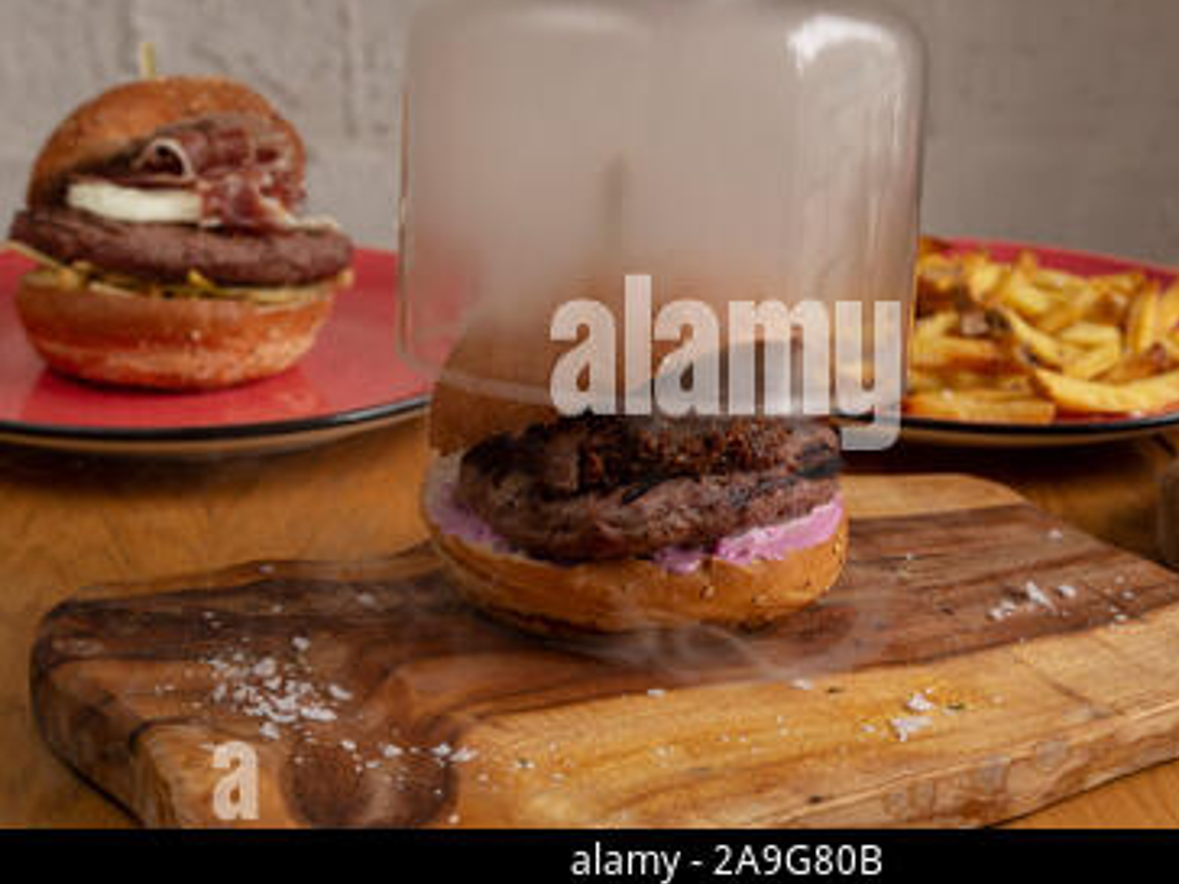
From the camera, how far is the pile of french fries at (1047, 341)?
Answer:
0.822 m
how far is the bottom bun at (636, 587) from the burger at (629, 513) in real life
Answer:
0.021 m
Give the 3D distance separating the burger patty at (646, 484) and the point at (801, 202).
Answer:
0.087 m
